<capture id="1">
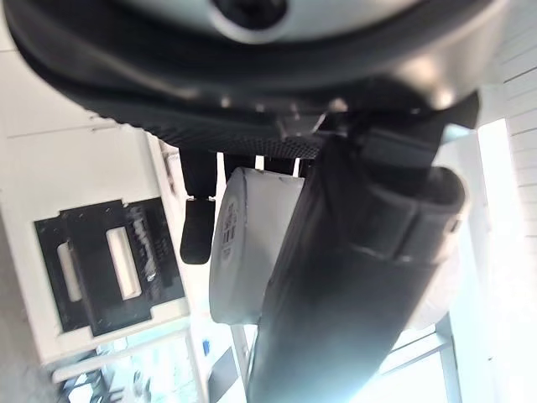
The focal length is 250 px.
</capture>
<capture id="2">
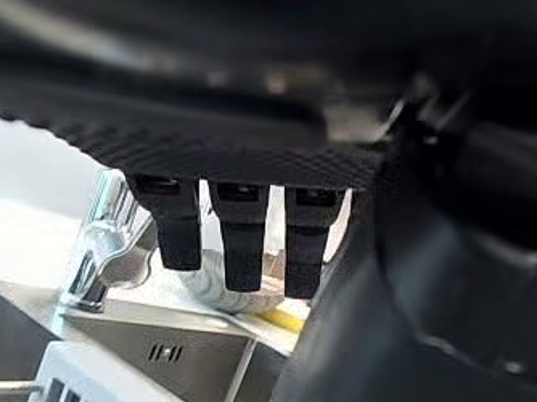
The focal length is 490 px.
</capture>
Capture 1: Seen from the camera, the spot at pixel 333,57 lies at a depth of 4 cm.
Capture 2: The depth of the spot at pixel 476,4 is 5 cm.
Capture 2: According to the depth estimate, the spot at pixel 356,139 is 7 cm from the camera.
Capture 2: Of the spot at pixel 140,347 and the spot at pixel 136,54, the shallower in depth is the spot at pixel 136,54.
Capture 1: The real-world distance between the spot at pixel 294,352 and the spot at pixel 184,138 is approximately 7 cm.
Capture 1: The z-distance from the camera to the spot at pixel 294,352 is 7 cm.
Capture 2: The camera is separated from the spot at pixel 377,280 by 6 cm.
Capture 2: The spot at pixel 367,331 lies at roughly 6 cm from the camera.
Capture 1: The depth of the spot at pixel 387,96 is 5 cm.
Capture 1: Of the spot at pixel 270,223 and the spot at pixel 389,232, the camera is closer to the spot at pixel 389,232.
